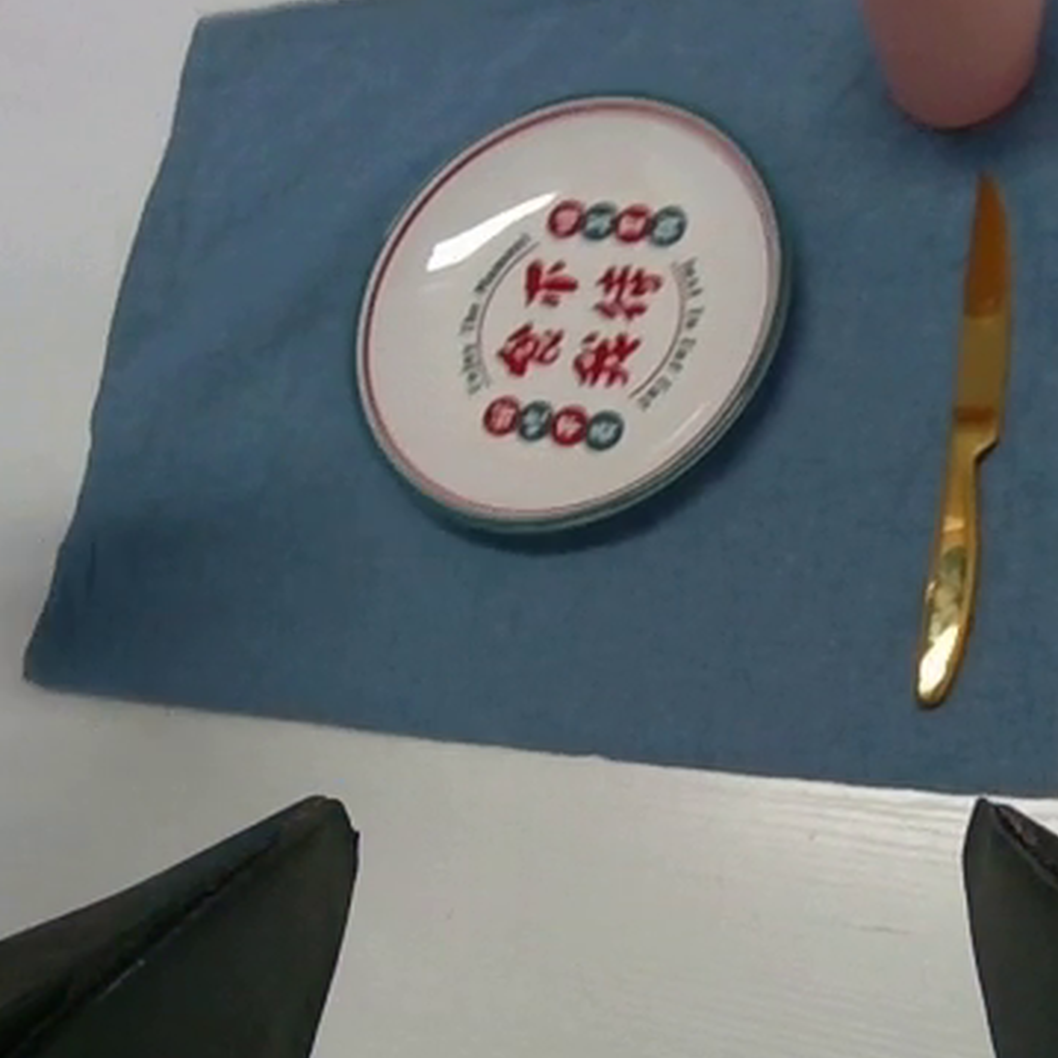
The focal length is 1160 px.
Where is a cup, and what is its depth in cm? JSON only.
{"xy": [956, 36], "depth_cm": 42.0}
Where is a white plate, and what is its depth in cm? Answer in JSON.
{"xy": [570, 322], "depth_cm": 49.9}
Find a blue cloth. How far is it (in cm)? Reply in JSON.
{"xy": [249, 567], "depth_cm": 52.6}
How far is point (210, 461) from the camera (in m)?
0.545
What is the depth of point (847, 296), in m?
0.463
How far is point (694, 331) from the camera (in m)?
0.479
